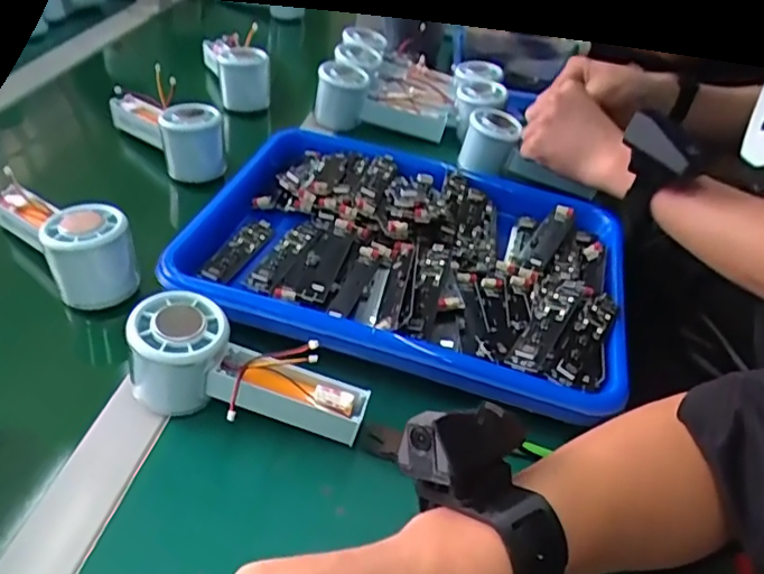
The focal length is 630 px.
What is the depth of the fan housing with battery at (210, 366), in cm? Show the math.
Edges: (129, 352), (370, 391)
Physical size ≈ 15.1 cm
Size in the image = √((370 - 129)² + (391 - 352)²) = 244 px
Distance = focal length × physical size / size in the image = 630 × 15.1 / 244 = 39.0 cm
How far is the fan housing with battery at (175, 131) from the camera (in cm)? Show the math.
Edges: (117, 85), (219, 177)
Physical size ≈ 13.5 cm
Size in the image = √((219 - 117)² + (177 - 85)²) = 137 px
Distance = focal length × physical size / size in the image = 630 × 13.5 / 137 = 62.1 cm
